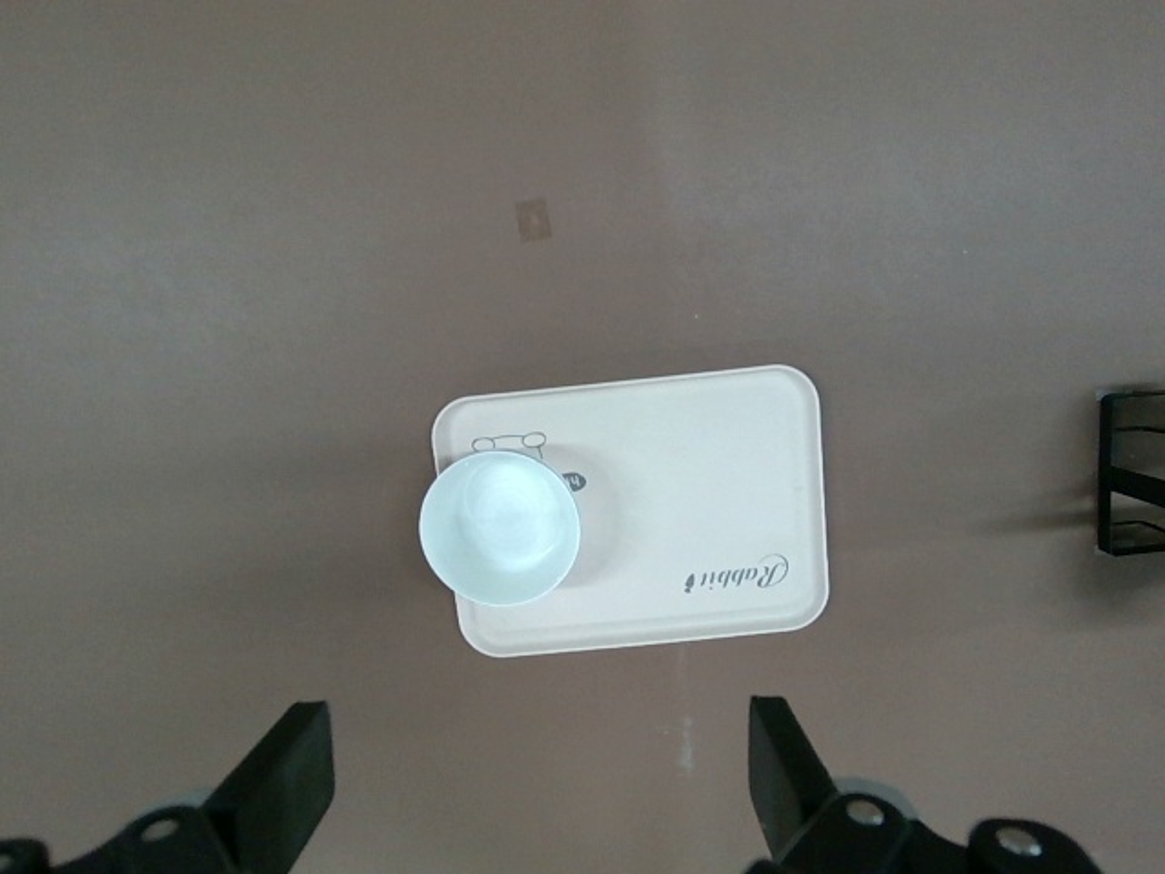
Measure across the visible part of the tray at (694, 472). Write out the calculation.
True size ≈ 22.0 cm
Edges: (621, 382), (647, 643)
Apparent size = √((647 − 621)² + (643 − 382)²) = 262 px
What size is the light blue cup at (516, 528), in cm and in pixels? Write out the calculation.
True size ≈ 12.0 cm
Edges: (419, 528), (579, 528)
Apparent size = 579 − 419 = 160 px
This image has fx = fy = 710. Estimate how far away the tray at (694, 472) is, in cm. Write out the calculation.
Depth = focal length × true size / apparent size = 710 × 22.0 / 262 = 59.6 cm
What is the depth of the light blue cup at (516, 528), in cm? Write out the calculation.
Depth = focal length × true size / apparent size = 710 × 12.0 / 160 = 53.2 cm
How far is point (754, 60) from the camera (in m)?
0.517
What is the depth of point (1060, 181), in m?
0.528
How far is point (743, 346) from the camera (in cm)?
55.3
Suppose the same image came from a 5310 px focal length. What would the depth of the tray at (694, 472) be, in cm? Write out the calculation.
Depth = focal length × true size / apparent size = 5310 × 22.0 / 262 = 445.9 cm
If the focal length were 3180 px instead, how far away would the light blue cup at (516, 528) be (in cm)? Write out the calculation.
Depth = focal length × true size / apparent size = 3180 × 12.0 / 160 = 238.5 cm
